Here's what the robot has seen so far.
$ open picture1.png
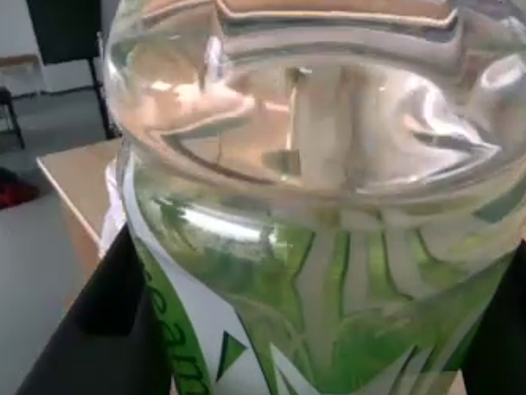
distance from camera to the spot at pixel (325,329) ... 7.5 cm
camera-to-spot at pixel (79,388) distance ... 7.1 cm
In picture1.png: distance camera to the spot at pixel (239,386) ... 8.5 cm
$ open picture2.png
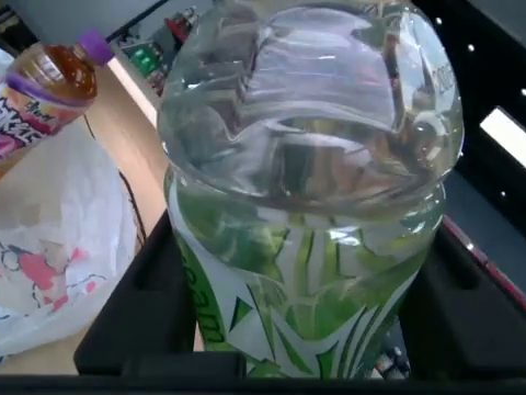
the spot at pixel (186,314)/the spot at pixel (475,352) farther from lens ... the spot at pixel (186,314)
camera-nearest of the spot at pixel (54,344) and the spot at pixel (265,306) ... the spot at pixel (265,306)
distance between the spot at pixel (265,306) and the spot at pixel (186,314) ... 1.9 cm
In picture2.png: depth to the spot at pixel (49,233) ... 43.2 cm
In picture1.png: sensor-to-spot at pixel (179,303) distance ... 8.0 cm
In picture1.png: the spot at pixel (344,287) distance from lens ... 7.2 cm
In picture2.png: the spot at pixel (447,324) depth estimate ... 7.1 cm
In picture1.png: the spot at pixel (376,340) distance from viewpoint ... 7.6 cm
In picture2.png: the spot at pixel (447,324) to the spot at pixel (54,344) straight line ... 38.2 cm
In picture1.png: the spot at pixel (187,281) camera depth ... 7.7 cm
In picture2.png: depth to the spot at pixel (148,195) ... 68.0 cm
